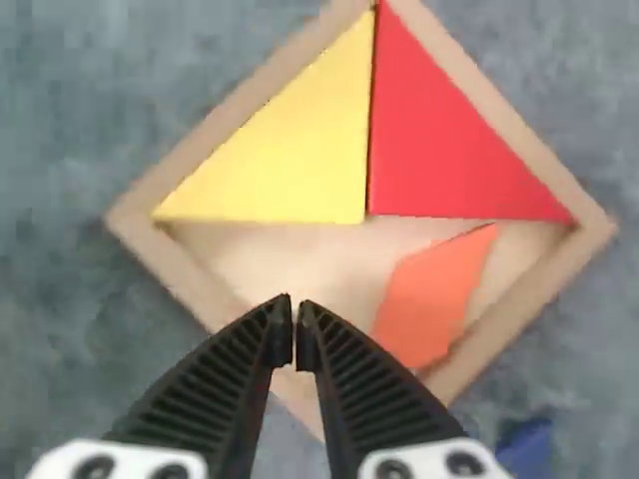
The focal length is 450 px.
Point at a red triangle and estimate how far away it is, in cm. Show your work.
Pixel: (440, 164)
Opposite edges: (368, 205), (476, 111)
Size in pixels = sqrt((476 - 368)^2 + (205 - 111)^2) = 143 px
Physical size: about 4.7 cm
Depth = focal length * physical size / size in pixels = 450 * 4.7 / 143 = 14.8 cm
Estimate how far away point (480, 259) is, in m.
0.150
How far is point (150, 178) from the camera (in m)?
0.142
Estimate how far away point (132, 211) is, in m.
0.142
